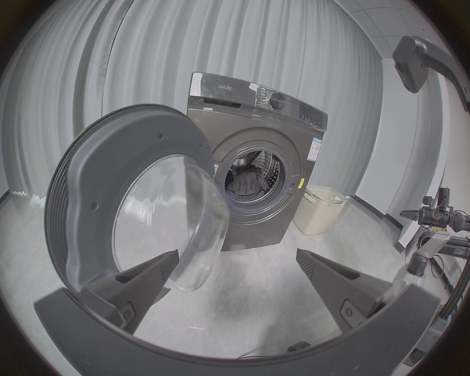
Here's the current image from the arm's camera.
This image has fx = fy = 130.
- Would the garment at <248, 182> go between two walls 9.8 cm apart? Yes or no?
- no
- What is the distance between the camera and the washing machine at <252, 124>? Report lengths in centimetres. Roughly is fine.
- approx. 41 cm
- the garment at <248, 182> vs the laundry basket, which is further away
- the laundry basket
